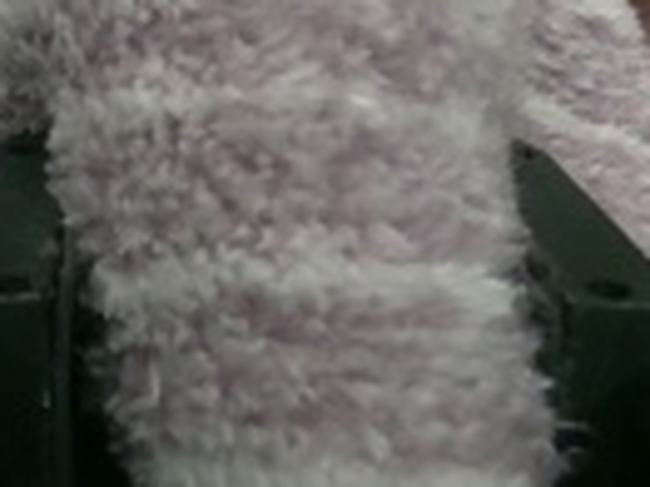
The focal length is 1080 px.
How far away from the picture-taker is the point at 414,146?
7.7cm

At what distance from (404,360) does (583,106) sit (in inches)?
1.68

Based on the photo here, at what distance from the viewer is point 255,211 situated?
72 millimetres

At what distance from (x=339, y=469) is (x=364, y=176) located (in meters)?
0.019

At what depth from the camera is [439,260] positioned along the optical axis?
0.073 meters

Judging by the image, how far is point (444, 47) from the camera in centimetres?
8.2

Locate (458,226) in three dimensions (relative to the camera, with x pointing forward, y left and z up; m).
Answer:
(0.075, -0.009, 0.001)

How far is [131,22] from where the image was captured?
0.076m

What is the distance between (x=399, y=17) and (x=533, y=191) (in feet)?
0.063

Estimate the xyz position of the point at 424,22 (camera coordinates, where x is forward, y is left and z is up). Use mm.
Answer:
(81, -7, 16)

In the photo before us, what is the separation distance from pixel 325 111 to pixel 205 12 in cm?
1.1

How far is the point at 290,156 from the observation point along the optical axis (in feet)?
0.241

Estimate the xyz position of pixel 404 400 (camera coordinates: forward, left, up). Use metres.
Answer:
(0.072, -0.005, -0.010)

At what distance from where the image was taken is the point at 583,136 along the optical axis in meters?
0.103

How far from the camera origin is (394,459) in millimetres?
73

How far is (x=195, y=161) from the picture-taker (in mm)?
74
